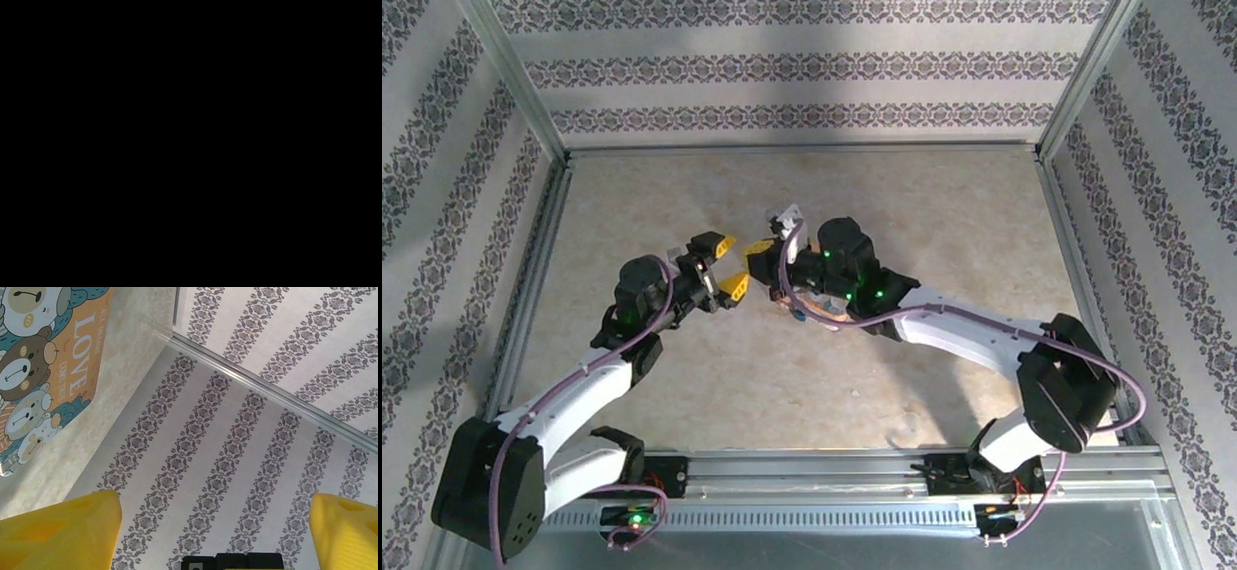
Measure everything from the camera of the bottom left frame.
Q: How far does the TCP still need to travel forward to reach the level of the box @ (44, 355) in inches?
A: ~4.8 inches
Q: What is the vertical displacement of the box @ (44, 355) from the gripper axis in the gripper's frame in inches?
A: Up: 0.7 inches
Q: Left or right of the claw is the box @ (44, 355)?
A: Left
